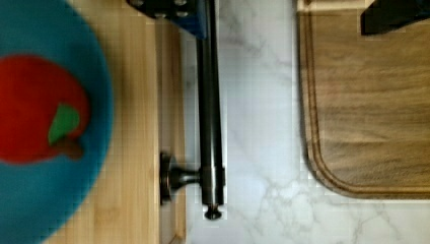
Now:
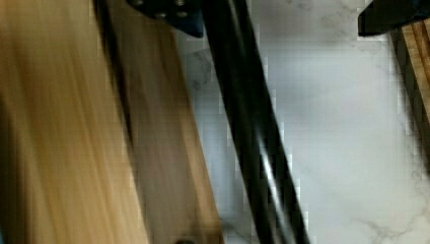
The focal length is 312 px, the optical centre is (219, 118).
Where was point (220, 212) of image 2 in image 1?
[186, 157]
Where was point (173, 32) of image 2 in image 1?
[181, 52]
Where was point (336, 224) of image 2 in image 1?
[248, 176]
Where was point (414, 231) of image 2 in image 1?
[289, 188]
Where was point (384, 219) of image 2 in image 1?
[275, 178]
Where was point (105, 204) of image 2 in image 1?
[144, 117]
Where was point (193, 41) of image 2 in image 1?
[191, 60]
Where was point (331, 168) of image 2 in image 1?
[252, 145]
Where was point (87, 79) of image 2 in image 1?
[147, 71]
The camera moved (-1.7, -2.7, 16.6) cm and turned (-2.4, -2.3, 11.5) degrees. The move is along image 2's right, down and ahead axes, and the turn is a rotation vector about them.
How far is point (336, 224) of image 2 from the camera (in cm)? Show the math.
Match in image 1: (248, 176)
Lens distortion: small
With the camera's turn undone = (248, 176) rotated by (2.4, 2.3, -11.5) degrees = (270, 155)
Disparity in y = 155 - 224 = -69 px
Pixels from centre = 155 - 118 = 37 px
Depth = (focal length × move down - pixels from centre × move ahead) / disparity = (312 × (-2.7) - 37 × 16.6) / (-69) = (-842.4 - 614.2) / (-69) = -1456.6 / (-69) = 21.1 cm
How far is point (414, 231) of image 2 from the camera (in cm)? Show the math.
Match in image 1: (289, 188)
Lens distortion: small
With the camera's turn undone = (289, 188) rotated by (2.4, 2.3, -11.5) degrees = (313, 159)
Disparity in x = 313 - 414 = -101 px
Pixels from centre = 313 - 219 = 94 px
Depth = (focal length × move right - pixels from centre × move ahead) / disparity = (312 × (-1.7) - 94 × 16.6) / (-101) = (-530.4 - 1560.4) / (-101) = -2090.8 / (-101) = 20.7 cm
